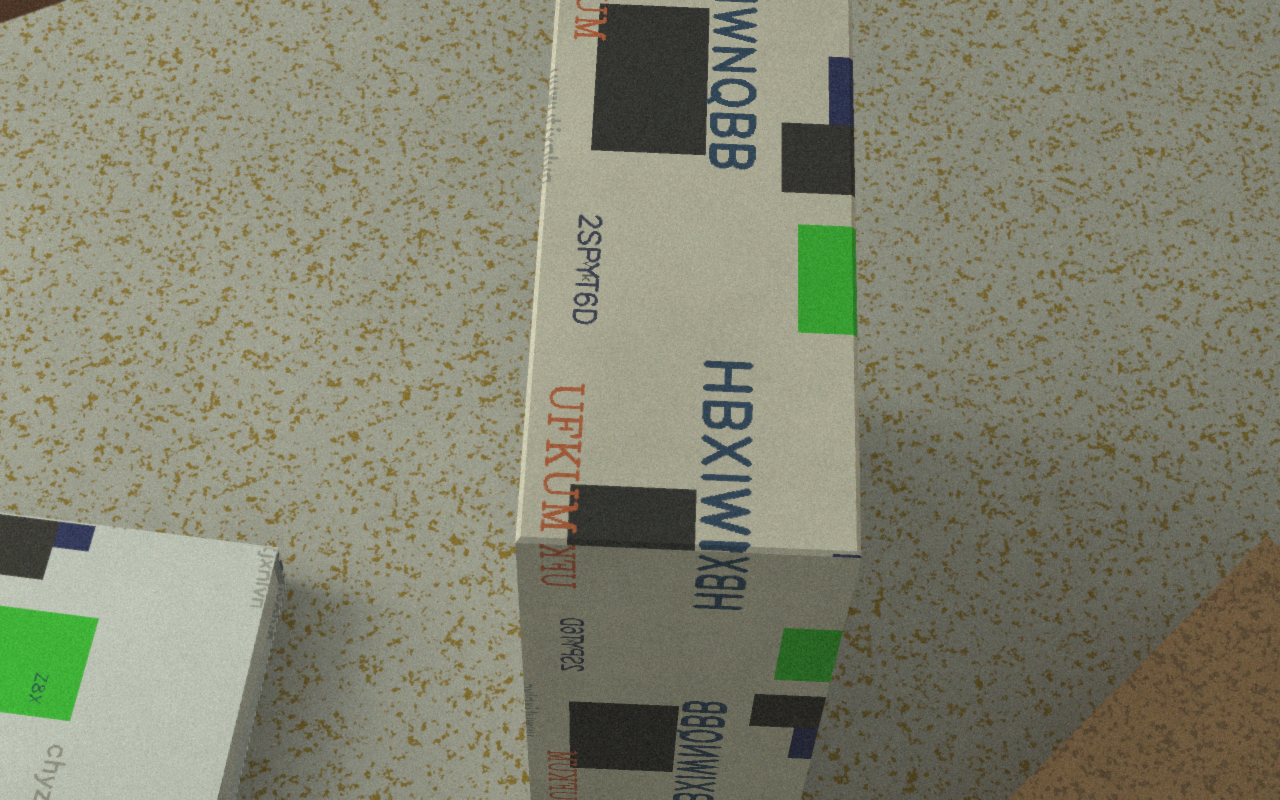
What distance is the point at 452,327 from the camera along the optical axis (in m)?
0.714

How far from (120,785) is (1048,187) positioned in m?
0.372

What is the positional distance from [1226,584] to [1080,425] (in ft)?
0.348

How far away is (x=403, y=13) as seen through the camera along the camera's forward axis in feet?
2.568

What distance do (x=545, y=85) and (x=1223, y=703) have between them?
32.9 cm

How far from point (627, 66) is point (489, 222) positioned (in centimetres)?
34.4

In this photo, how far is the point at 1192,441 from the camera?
0.698 meters

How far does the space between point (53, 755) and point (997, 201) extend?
1.194ft

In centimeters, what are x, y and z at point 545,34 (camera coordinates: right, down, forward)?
(-3.4, -13.3, 77.9)

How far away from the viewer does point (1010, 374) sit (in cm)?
71.0

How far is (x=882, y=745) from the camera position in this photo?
0.642 meters

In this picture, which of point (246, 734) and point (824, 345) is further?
point (246, 734)

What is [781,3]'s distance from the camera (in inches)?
15.90

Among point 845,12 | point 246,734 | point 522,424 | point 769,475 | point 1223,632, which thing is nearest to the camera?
point 769,475

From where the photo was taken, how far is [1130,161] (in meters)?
0.756

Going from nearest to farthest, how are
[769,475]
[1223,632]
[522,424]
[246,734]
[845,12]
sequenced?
[769,475] → [845,12] → [1223,632] → [246,734] → [522,424]

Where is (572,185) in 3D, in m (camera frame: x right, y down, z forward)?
(-0.012, -0.038, 0.381)

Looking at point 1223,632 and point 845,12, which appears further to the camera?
point 1223,632

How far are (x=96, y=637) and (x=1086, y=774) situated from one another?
286mm

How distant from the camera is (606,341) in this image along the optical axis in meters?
0.365

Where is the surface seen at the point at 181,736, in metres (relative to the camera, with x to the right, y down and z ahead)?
(-0.131, 0.096, 0.614)

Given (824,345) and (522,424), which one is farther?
(522,424)

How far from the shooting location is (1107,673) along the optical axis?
2.152ft
